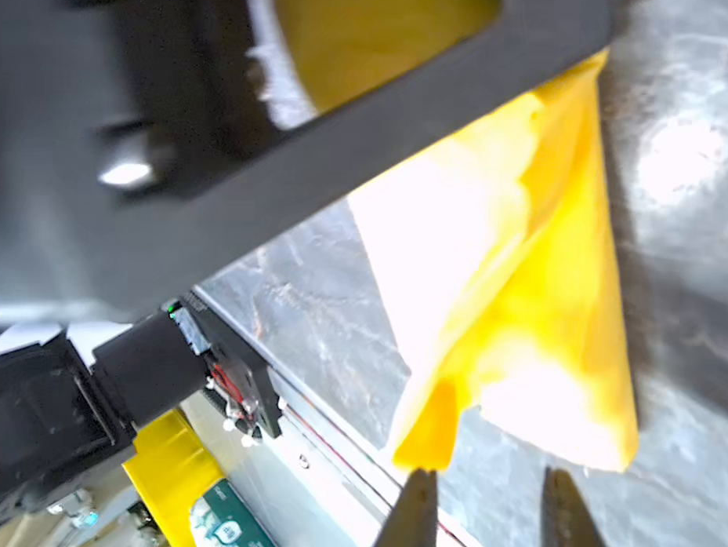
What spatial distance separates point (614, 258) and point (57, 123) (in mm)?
87

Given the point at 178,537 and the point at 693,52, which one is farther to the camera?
the point at 178,537

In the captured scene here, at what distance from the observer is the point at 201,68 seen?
8.1 centimetres

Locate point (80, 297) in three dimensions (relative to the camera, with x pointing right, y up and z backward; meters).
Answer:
(-0.035, -0.002, -0.079)

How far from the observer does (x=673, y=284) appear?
0.09 metres

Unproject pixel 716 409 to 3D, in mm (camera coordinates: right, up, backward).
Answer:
(66, -24, -91)

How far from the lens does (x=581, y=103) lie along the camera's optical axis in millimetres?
75

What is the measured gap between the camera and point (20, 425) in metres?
0.37

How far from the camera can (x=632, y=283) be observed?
9.3 centimetres

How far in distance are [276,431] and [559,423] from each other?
1.020 feet

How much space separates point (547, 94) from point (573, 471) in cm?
10.4

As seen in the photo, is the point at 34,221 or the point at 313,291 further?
the point at 313,291

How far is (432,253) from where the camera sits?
115 millimetres

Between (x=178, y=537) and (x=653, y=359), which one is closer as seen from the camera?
(x=653, y=359)

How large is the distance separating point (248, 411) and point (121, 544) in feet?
3.57

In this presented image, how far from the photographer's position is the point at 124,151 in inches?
2.88

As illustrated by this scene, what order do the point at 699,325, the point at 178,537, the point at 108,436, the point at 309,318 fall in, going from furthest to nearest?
1. the point at 178,537
2. the point at 108,436
3. the point at 309,318
4. the point at 699,325

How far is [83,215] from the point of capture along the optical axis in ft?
0.25

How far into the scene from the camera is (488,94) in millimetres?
69

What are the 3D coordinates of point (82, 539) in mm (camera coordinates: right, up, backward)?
(-517, -467, -1257)

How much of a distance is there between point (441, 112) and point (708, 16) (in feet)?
0.13

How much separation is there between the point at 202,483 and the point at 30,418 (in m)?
0.44

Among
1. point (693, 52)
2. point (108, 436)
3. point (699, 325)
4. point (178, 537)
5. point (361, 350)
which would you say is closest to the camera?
point (693, 52)
